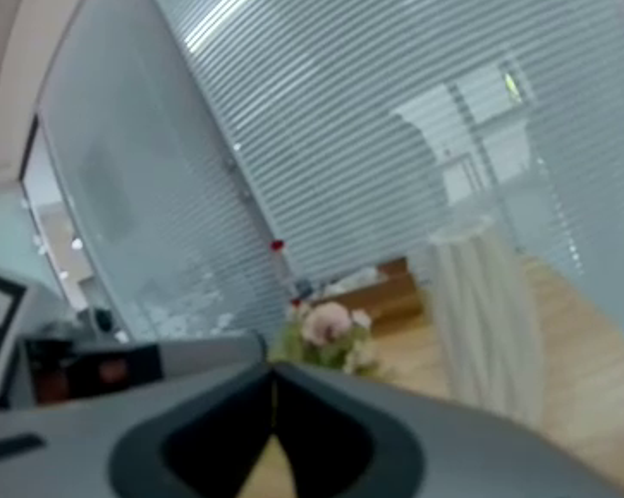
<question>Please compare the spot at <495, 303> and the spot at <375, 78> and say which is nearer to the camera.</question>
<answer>spot at <495, 303></answer>
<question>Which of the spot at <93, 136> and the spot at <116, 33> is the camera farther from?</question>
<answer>spot at <93, 136></answer>
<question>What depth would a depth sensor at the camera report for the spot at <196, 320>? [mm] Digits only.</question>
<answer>872</answer>
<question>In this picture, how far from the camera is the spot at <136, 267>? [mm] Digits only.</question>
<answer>914</answer>
